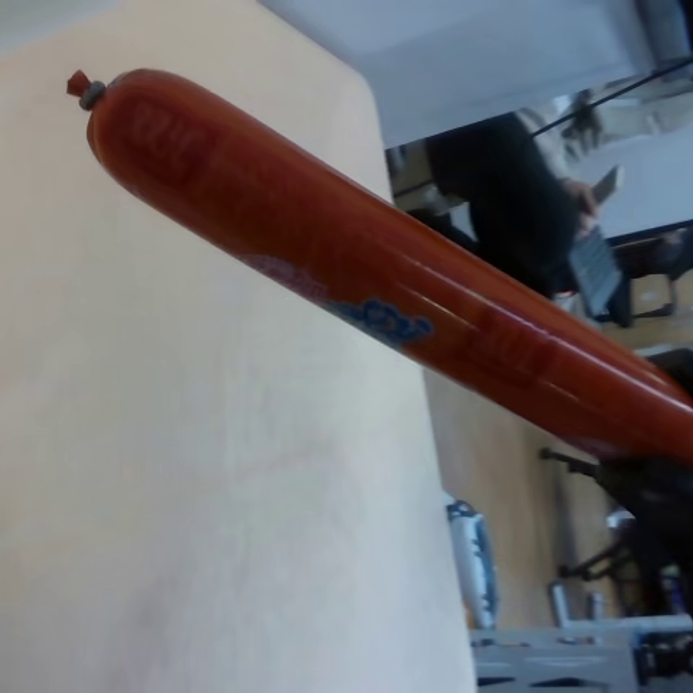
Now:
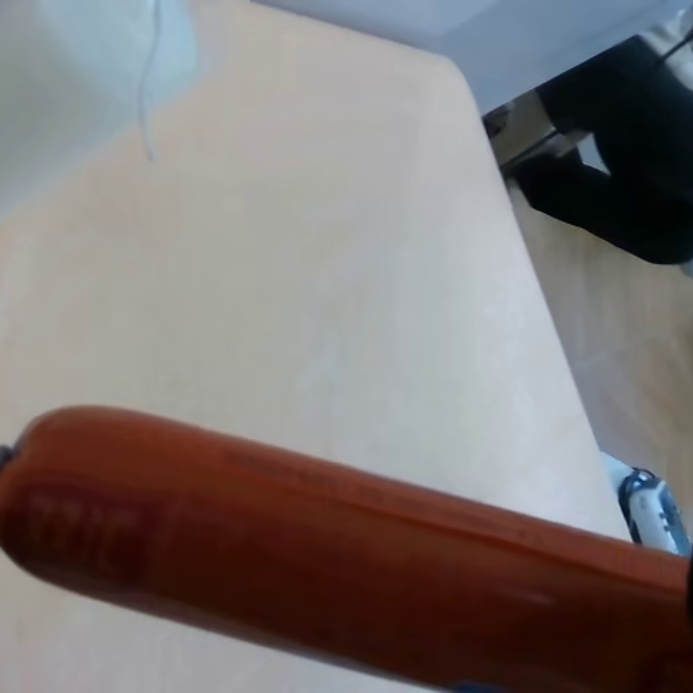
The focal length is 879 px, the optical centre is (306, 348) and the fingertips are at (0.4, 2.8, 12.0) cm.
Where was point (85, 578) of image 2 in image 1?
[152, 179]
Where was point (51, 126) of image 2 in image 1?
out of view
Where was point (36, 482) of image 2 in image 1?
[142, 94]
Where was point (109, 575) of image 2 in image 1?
[174, 174]
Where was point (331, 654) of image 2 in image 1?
[295, 269]
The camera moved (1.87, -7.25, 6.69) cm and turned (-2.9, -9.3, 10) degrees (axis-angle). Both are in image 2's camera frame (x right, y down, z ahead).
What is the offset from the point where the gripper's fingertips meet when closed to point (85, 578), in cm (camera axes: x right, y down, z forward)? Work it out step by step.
In image 1: (152, 179)
Lens distortion: small
Corrected for the turn = (152, 179) rotated by (2.9, 9.3, -10) degrees = (264, 153)
Shift in y = 153 - 578 = -425 px
Pixels from centre = 153 - 348 = -195 px
Depth = (focal length × move down - pixels from centre × move ahead) / shift = (879 × (-7.25) - (-195) × 6.69) / (-425) = (-6372.75 - (-1304.55)) / (-425) = -5068.2 / (-425) = 11.9 cm
Right of the camera = (x - centre x) × depth / focal length = (85 - 306) × 11.9 / 879 = -3.0 cm
Down from the camera = (y - centre y) × depth / focal length = (578 - 348) × 11.9 / 879 = 3.1 cm
From the fingertips = (right, down, depth) - fingertips = (-3.0, 3.1, 11.9) - (0.4, 2.8, 12.0) = (-3.4, 0.3, -0.1) cm
Would closing now pinch that exact spot? maybe
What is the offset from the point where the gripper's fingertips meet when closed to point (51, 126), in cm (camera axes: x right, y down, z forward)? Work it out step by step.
In image 1: out of view, so can't triangulate
Depth by eye ≈ 21.6 cm
Right of the camera = (x - centre x) × depth / focal length = (51 - 306) × 21.6 / 879 = -6.3 cm
Down from the camera = (y - centre y) × depth / focal length = (126 - 348) × 21.6 / 879 = -5.5 cm
From the fingertips = (right, down, depth) - fingertips = (-6.3, -5.5, 21.6) - (0.4, 2.8, 12.0) = (-6.7, -8.3, 9.6) cm
Would closing now pinch that exact spot? no
